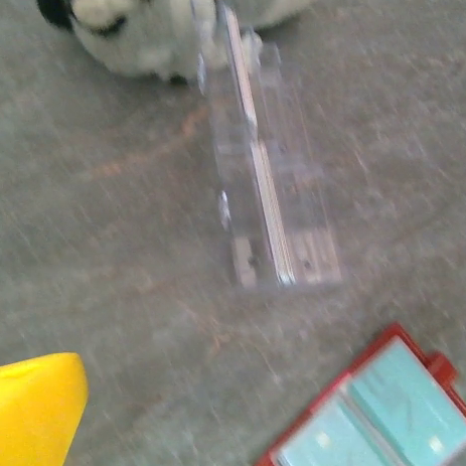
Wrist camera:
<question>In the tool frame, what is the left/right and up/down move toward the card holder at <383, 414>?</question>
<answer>Right 8.0 cm, then down 18.5 cm</answer>
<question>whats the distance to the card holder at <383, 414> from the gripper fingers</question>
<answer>~24.4 cm</answer>
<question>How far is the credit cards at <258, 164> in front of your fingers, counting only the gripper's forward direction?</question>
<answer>~16.2 cm</answer>
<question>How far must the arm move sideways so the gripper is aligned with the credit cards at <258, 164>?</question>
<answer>Left 1.3 cm</answer>
